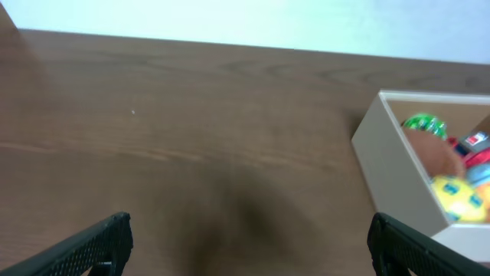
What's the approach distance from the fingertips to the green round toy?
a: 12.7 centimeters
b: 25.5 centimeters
b
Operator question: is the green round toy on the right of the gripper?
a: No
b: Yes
b
